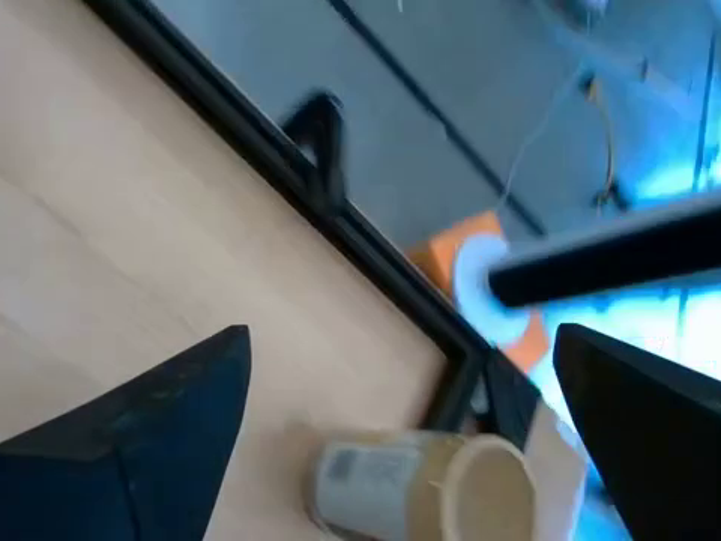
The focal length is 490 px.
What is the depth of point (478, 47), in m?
2.094
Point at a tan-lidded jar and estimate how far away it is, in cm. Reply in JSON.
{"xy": [425, 480], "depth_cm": 20.4}
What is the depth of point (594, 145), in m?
2.478
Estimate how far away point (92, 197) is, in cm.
24.5
